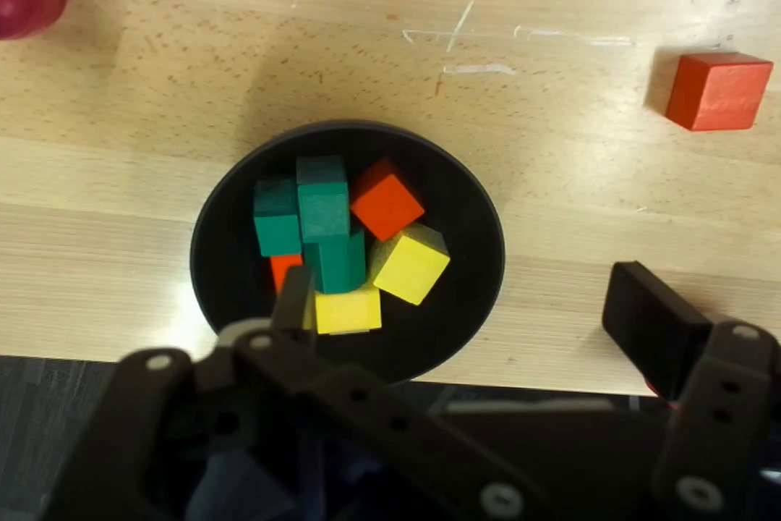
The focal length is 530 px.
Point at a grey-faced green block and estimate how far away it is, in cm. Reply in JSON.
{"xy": [320, 171], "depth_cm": 29.7}
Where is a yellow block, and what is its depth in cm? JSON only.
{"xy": [410, 259], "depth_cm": 30.6}
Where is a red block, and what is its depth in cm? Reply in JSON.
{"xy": [722, 78], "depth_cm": 28.5}
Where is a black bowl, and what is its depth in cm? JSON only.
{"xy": [426, 331], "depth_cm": 33.6}
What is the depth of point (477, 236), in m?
0.305
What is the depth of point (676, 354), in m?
0.127
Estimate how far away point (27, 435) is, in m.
1.456
